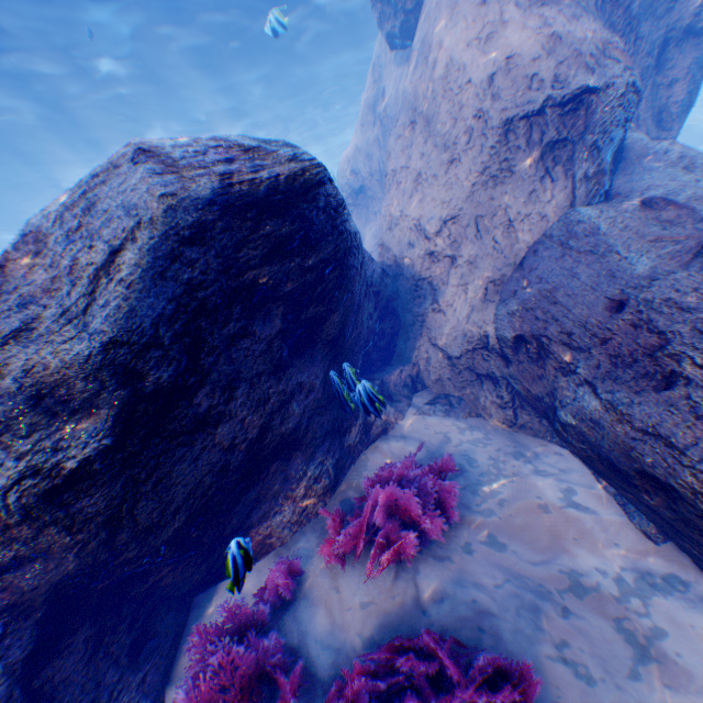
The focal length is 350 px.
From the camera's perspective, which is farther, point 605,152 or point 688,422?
point 605,152

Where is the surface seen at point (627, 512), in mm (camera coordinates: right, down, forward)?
(3069, 1787, 3904)

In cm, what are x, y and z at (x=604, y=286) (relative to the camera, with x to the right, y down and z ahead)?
(265, -68, 368)

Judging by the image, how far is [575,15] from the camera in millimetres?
5137

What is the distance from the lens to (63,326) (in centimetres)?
231

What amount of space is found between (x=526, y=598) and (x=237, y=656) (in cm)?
242

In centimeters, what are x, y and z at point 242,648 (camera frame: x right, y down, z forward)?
(-80, 218, 258)

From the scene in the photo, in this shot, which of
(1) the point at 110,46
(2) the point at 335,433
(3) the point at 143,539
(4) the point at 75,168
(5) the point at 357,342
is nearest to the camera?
(3) the point at 143,539

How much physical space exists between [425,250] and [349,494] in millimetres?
4064

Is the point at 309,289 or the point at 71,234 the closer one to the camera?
the point at 71,234

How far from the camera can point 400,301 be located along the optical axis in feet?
21.9

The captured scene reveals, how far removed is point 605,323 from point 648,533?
7.41 feet

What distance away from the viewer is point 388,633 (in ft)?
9.40

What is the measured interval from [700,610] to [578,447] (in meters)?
1.57

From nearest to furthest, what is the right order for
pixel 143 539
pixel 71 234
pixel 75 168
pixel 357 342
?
pixel 71 234 → pixel 143 539 → pixel 357 342 → pixel 75 168

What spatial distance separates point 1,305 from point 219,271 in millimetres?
1491

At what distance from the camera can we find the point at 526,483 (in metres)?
4.32

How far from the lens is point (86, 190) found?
280 cm

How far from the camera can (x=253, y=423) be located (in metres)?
3.43

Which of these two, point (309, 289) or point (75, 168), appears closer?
point (309, 289)

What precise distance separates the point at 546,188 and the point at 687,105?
5634 millimetres

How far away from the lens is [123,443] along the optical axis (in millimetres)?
2506

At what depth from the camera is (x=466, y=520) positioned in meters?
3.83
